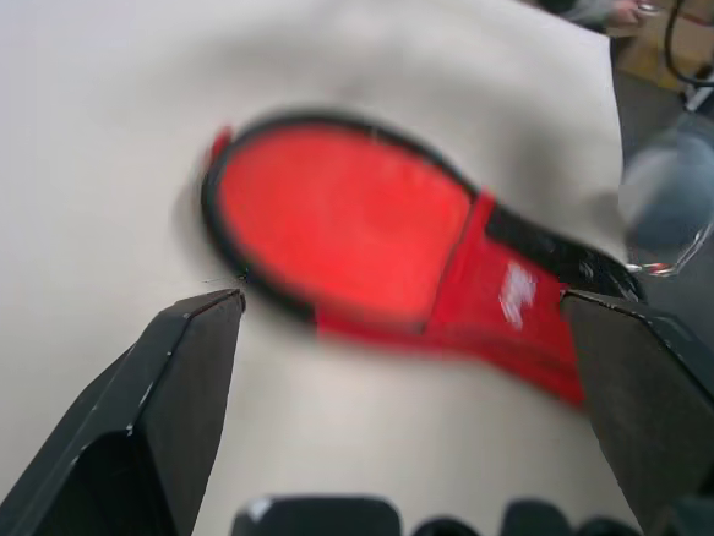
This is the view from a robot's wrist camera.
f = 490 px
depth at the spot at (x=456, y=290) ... 0.27 m.
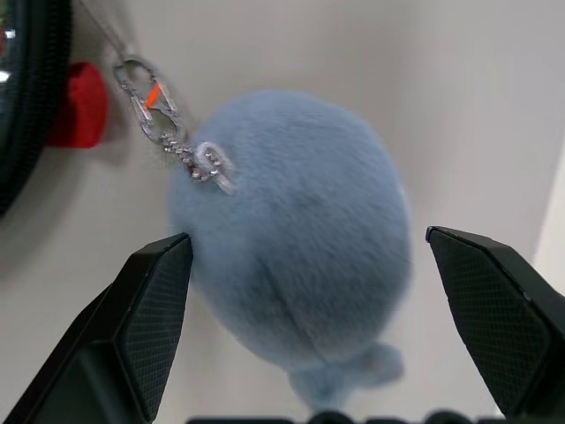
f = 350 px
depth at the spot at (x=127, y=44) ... 0.11 m.
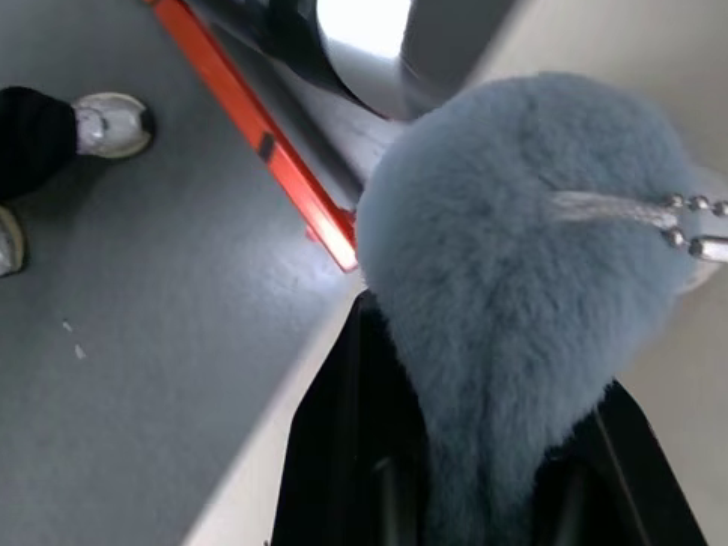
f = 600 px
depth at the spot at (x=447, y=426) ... 0.06 m.
